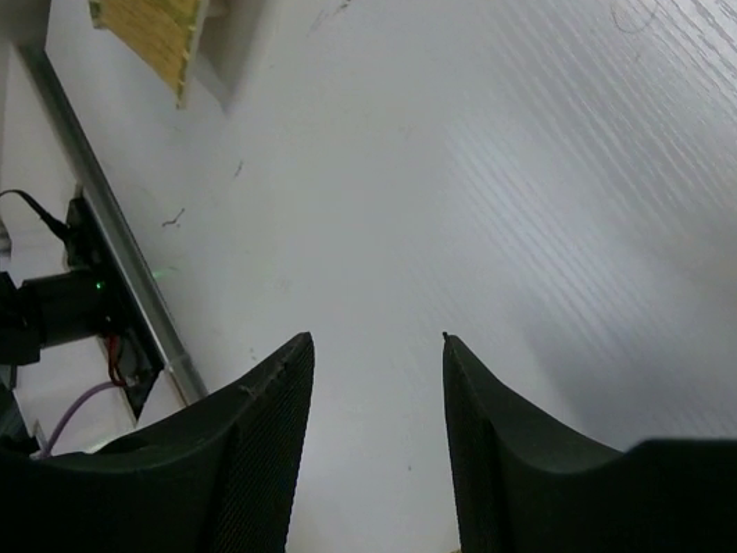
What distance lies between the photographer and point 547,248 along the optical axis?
7.79 inches

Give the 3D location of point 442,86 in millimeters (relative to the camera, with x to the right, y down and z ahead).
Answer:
(30, -76, 218)

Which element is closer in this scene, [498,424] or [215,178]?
[498,424]

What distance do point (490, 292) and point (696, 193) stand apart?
3.34 inches

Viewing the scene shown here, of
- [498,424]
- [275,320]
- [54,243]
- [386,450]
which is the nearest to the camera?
[498,424]

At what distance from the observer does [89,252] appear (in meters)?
0.517

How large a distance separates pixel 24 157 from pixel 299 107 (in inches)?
19.51

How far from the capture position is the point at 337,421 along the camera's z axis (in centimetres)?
31.3

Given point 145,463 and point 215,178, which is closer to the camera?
point 145,463

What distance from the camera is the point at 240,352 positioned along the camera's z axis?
0.378m

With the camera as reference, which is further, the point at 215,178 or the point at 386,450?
the point at 215,178

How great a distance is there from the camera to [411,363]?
260mm

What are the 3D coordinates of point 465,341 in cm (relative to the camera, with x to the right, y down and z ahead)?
(4.2, 2.8, 23.4)

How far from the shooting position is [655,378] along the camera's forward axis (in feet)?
0.583

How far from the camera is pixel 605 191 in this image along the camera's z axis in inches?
7.02

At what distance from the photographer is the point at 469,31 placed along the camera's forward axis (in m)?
0.204

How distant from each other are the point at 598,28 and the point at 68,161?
1.655 ft

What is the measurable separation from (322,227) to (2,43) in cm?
51.0

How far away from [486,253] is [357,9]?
12.4 cm

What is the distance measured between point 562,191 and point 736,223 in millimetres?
55

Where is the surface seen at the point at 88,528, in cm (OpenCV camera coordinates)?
(-2.5, 2.3, 5.1)

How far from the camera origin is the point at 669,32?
156 mm

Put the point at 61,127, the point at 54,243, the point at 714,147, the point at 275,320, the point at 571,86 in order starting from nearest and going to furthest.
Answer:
the point at 714,147 → the point at 571,86 → the point at 275,320 → the point at 61,127 → the point at 54,243
